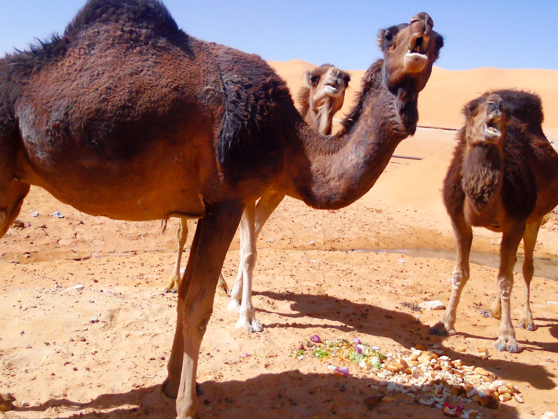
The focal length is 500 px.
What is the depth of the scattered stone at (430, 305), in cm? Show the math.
Endpoints: (419, 306), (444, 304)
Actual size ~ 37.6 cm
Apparent size = sqrt((444 - 419)**2 + (306 - 304)**2) = 25 px
Distance from the camera = focal length * actual size / apparent size = 500 * 37.6 / 25 = 752.0 cm
